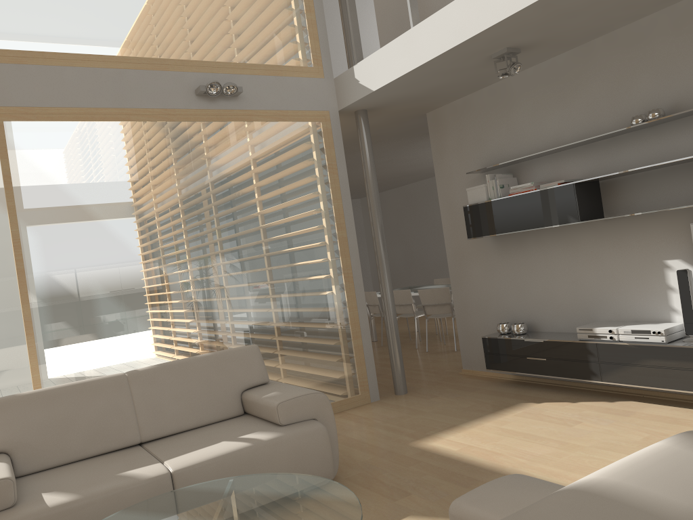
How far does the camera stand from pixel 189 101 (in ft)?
15.8

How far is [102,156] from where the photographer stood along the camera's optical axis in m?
4.43

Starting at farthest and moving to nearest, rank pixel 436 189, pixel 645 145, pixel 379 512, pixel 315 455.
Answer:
pixel 436 189 → pixel 645 145 → pixel 315 455 → pixel 379 512

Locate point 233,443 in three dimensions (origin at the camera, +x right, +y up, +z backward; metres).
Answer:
(-0.62, -1.00, -3.27)

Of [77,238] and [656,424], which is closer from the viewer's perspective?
[656,424]

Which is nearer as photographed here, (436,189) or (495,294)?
(495,294)

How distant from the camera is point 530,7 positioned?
368 centimetres

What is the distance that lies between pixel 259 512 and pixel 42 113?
10.7ft

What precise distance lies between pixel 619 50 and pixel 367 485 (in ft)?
11.5

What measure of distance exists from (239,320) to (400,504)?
7.24 feet

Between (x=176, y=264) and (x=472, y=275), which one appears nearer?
(x=176, y=264)

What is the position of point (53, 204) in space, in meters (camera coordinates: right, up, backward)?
(-2.07, 0.39, -4.23)

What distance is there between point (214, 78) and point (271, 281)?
1.74 meters

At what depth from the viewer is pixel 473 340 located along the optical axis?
6.00m

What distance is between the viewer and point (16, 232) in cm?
409

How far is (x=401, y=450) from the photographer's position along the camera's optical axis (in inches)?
160

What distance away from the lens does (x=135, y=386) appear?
3.62 m

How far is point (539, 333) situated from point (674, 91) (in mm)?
2168

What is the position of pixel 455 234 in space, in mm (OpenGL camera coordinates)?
(1097, 255, -6025)

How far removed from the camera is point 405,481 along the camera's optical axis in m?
3.50

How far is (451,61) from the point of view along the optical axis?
179 inches

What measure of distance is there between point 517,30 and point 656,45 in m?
0.98

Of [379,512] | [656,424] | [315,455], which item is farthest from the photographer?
[656,424]
